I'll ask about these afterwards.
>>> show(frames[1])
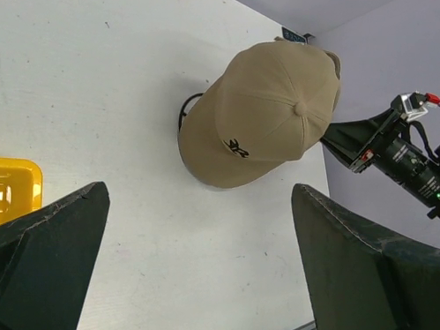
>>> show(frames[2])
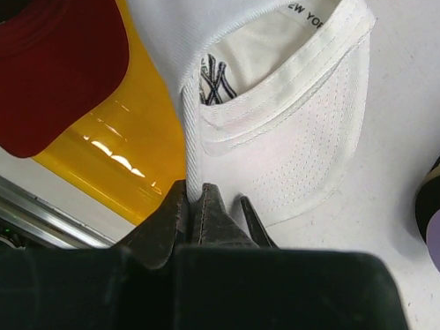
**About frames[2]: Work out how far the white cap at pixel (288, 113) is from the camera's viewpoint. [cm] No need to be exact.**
~22 centimeters

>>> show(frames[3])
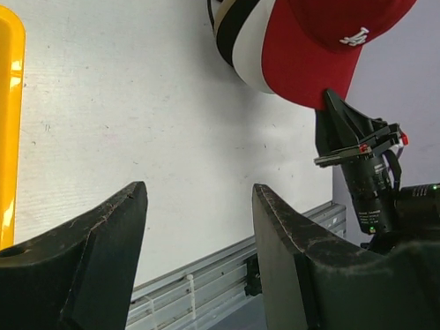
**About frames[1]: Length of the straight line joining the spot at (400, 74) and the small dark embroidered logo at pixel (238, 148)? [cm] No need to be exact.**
~57 centimeters

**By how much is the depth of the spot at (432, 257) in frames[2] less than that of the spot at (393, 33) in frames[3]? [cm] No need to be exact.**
29 centimeters

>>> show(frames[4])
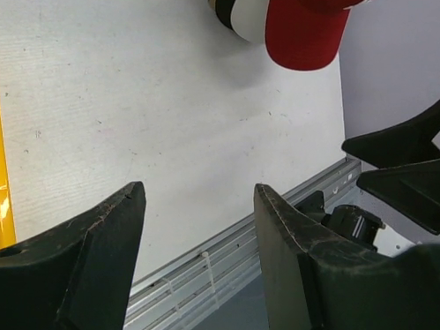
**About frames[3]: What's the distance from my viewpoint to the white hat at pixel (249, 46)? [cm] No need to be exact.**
~41 centimeters

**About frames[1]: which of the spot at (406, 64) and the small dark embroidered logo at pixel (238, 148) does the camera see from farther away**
the spot at (406, 64)

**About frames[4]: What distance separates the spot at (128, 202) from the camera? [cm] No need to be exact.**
~12 centimeters

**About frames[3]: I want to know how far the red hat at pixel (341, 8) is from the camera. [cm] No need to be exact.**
~36 centimeters

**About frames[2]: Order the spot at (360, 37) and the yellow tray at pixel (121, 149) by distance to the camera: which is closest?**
the spot at (360, 37)

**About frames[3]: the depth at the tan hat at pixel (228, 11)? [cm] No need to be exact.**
~42 centimeters

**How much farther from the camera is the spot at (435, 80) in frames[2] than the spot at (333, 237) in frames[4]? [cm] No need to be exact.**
36 centimeters

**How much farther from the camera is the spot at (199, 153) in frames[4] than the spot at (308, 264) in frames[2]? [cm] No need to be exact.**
46 centimeters

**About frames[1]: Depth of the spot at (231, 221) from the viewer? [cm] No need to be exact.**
~63 centimeters

